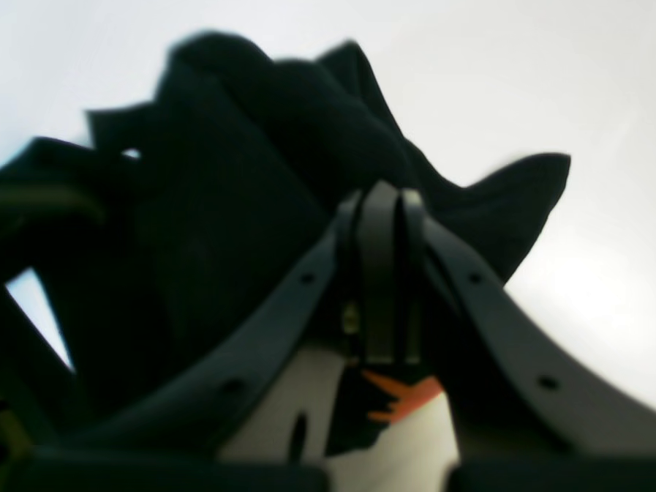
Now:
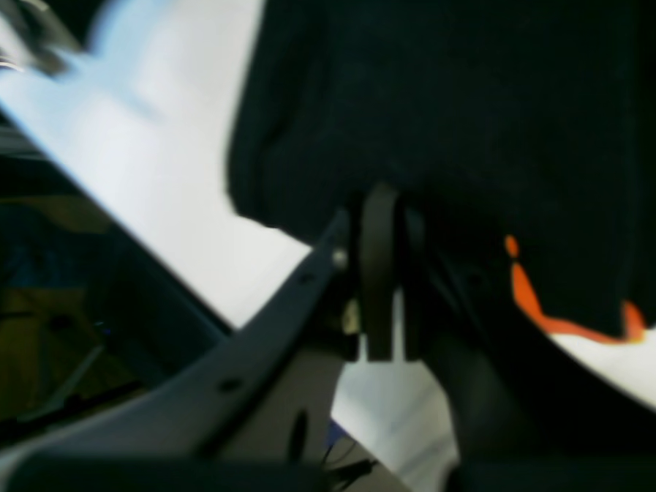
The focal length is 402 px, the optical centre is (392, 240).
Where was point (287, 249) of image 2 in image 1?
hidden
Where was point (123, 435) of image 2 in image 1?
on the gripper
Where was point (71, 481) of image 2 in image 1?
on the gripper
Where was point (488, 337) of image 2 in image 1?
on the gripper
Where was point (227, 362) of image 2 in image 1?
on the gripper
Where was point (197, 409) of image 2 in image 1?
on the gripper
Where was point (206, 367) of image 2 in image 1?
on the gripper
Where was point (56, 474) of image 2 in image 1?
on the gripper
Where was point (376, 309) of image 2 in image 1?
on the gripper
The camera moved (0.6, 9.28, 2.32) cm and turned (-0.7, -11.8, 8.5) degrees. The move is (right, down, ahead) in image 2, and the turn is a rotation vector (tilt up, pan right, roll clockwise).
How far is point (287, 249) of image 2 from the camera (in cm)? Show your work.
Same point in image 1: hidden, so can't triangulate
Depth by eye ≈ 26.3 cm
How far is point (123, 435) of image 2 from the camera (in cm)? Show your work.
Same point in image 1: it moves with the camera, so can't triangulate
Depth by eye ≈ 4.8 cm
